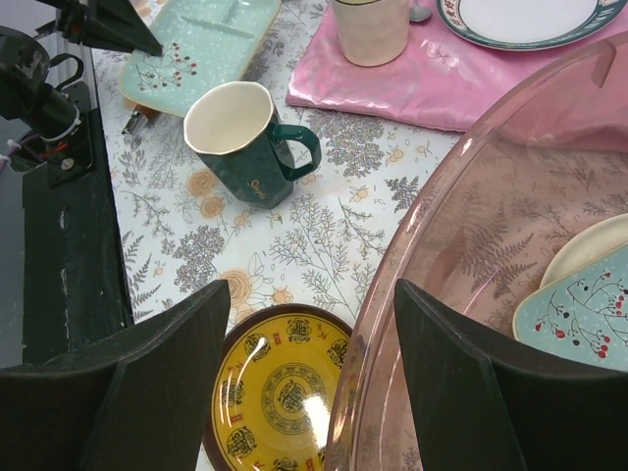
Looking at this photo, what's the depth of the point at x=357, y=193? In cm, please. The point at x=357, y=193 sits about 39.9 centimetres away.
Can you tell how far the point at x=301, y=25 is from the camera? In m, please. It's about 0.545 metres away.
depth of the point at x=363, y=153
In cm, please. Looks like 42.0 centimetres.
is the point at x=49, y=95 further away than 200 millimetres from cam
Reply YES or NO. YES.
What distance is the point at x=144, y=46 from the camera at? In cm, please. Close to 43.4 centimetres.
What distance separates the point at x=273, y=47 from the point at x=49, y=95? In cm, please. It's about 30.3 centimetres.
